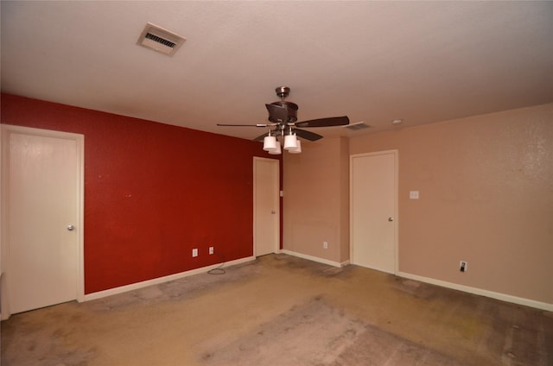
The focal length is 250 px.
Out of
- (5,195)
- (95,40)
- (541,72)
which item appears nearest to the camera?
(95,40)

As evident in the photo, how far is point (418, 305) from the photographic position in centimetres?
316

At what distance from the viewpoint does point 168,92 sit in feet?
8.95

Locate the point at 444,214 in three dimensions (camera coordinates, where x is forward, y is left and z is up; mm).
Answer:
(3795, -2514, -472)

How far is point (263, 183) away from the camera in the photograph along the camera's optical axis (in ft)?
17.9

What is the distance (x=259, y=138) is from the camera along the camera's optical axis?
9.56ft

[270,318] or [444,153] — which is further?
[444,153]

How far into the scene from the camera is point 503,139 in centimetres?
331

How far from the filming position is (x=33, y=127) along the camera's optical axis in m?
2.92

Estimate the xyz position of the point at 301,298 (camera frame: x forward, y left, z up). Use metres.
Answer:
(3.37, -0.33, -1.53)

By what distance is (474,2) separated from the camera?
1.41 m

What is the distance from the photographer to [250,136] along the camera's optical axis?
484cm

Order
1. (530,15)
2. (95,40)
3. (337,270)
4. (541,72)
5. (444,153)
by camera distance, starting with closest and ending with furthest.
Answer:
1. (530,15)
2. (95,40)
3. (541,72)
4. (444,153)
5. (337,270)

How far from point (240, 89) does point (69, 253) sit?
2.95 meters

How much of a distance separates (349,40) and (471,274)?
363 centimetres

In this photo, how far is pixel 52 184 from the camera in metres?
3.08

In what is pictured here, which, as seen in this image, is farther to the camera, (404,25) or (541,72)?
(541,72)

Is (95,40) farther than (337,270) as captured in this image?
No

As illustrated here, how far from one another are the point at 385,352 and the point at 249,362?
1.20 metres

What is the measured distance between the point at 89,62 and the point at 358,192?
4290mm

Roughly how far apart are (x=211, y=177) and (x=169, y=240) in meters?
1.25

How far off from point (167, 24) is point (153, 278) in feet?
11.4

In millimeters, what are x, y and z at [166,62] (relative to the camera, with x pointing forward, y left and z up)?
(2088, 907, 992)
